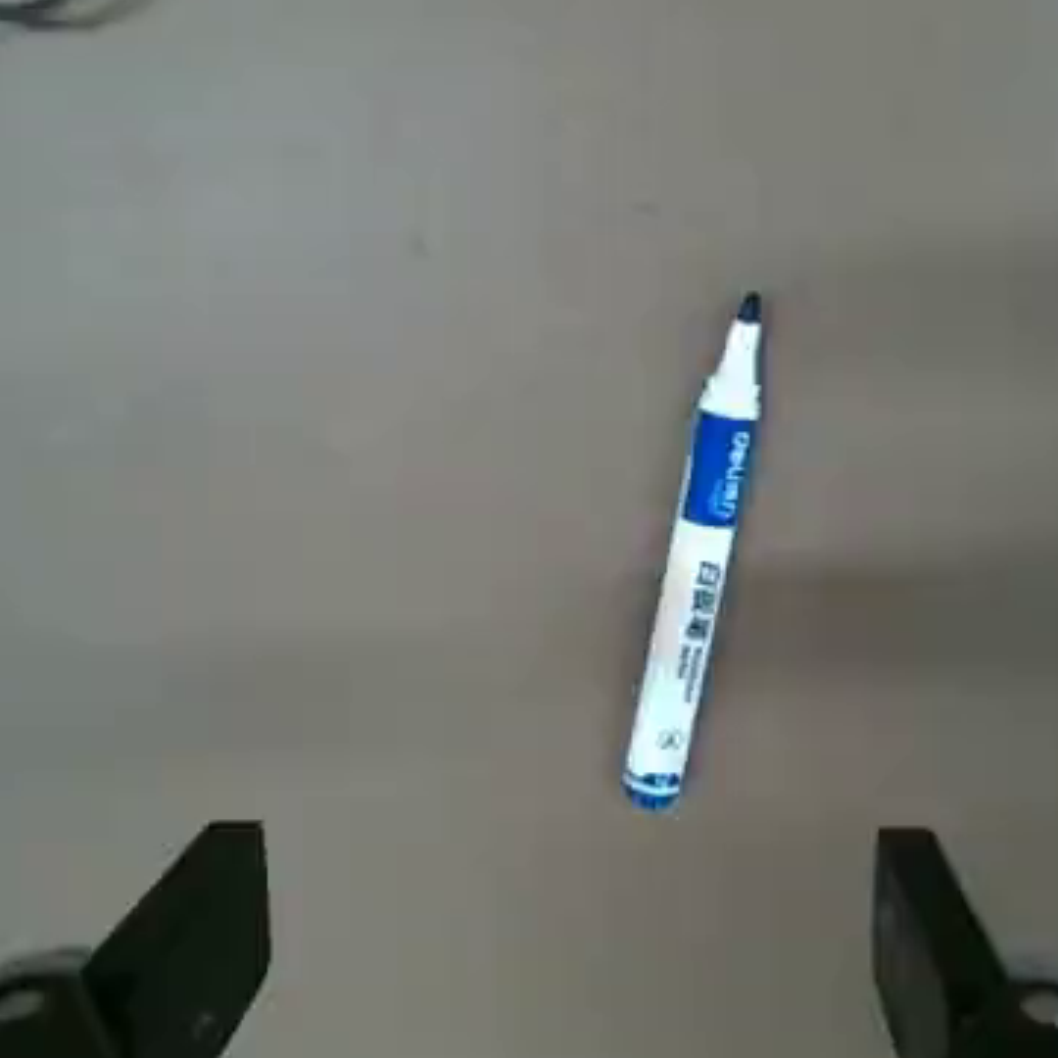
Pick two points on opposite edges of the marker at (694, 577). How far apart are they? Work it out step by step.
True size ≈ 13.7 cm
Edges: (648, 807), (753, 294)
Apparent size = √((753 - 648)² + (807 - 294)²) = 524 px
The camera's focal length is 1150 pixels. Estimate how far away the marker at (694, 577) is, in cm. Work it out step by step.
Depth = focal length · true size / apparent size = 1150 · 13.7 / 524 = 30.1 cm
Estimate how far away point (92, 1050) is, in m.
0.092
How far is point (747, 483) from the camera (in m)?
0.293
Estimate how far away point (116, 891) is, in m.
0.328
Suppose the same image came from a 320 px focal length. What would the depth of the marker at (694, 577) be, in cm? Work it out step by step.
Depth = focal length · true size / apparent size = 320 · 13.7 / 524 = 8.4 cm
